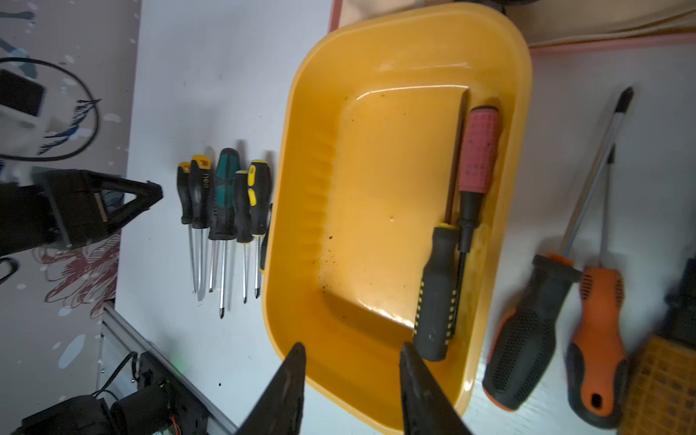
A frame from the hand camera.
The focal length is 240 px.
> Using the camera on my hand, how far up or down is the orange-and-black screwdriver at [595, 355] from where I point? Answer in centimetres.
Target offset 4.1 centimeters down.
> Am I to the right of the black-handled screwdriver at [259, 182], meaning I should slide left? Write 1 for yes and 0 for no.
1
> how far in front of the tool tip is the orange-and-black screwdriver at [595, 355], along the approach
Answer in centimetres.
Looks like 2.9 centimeters.
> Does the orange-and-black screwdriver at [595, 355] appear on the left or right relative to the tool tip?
Right, I think.
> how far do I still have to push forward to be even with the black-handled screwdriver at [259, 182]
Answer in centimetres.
Still 19.5 centimeters.
